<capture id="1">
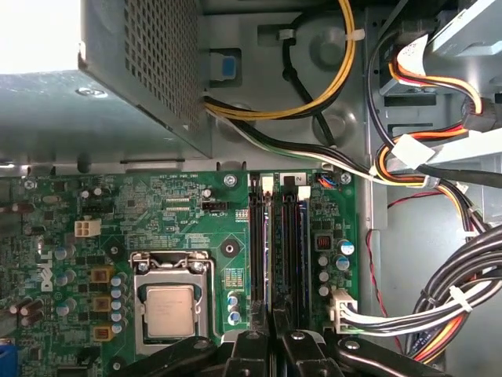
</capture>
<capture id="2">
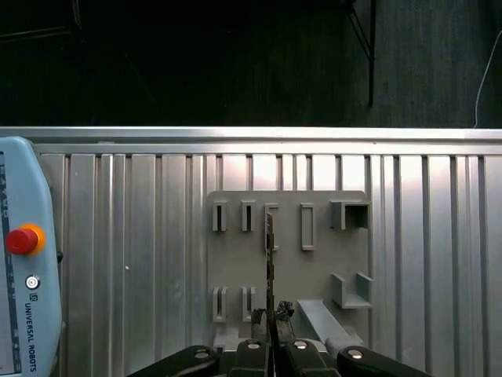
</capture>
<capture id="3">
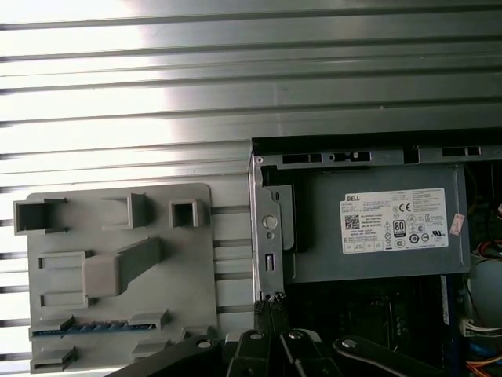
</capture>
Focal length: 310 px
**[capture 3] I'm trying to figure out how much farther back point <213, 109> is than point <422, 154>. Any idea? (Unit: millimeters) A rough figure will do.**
165 mm

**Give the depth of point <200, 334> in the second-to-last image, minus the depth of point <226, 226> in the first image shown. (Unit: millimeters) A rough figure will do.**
203 mm

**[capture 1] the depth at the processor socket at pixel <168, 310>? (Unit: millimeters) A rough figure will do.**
193 mm

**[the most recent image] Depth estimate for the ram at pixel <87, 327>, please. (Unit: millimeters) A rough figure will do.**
350 mm

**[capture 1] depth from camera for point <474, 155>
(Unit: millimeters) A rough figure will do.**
104 mm

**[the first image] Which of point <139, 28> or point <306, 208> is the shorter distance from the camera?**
point <139, 28>

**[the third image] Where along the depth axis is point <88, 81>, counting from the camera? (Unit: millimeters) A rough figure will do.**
378 mm

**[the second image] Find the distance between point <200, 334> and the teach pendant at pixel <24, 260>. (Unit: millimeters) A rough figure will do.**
229 mm

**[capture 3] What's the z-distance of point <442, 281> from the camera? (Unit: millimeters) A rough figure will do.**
342 mm

